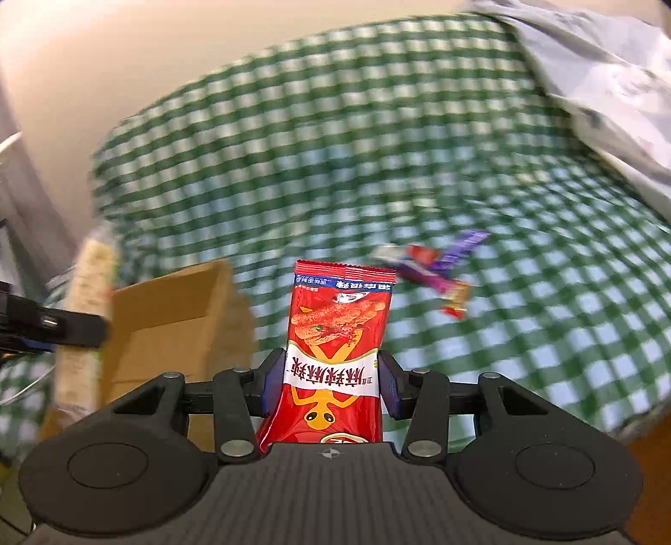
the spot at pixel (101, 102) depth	67cm
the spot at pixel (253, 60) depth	61cm
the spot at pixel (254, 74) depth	62cm
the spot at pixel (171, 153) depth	67cm
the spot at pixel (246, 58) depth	61cm
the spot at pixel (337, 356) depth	14cm
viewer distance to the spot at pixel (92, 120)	70cm
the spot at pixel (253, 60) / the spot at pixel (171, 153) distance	30cm
